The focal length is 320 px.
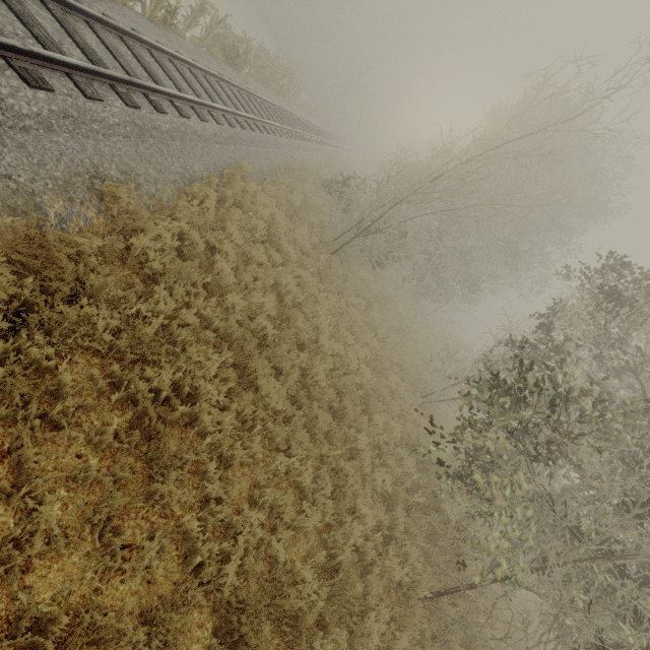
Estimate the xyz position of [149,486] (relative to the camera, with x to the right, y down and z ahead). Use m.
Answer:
(-1.98, 1.84, 3.68)

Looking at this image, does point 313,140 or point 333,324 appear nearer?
point 333,324

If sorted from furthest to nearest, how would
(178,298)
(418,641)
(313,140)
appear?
(313,140) → (418,641) → (178,298)

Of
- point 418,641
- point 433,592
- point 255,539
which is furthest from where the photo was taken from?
point 433,592

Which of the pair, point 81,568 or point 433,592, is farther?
point 433,592

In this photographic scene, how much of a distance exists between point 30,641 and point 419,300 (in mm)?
28930

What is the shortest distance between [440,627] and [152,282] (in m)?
9.25

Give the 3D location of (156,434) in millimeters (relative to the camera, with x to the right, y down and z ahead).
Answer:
(-2109, 1370, 4078)

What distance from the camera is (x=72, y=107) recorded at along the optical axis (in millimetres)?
5090

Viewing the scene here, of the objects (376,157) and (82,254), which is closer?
(82,254)

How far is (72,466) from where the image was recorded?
341cm

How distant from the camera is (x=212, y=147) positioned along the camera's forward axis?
9.02 m

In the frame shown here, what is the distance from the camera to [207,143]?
888cm

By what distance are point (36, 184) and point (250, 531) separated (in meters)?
5.37

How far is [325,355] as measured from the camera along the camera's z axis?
28.4 ft

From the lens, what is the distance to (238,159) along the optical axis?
10156 millimetres

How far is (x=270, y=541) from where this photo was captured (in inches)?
193

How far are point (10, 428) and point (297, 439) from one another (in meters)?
4.00

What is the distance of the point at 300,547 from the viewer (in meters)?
5.28

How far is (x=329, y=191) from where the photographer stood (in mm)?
19641

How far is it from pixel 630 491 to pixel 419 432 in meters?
6.18

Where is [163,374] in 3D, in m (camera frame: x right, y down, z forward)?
(-2.16, 0.66, 4.34)
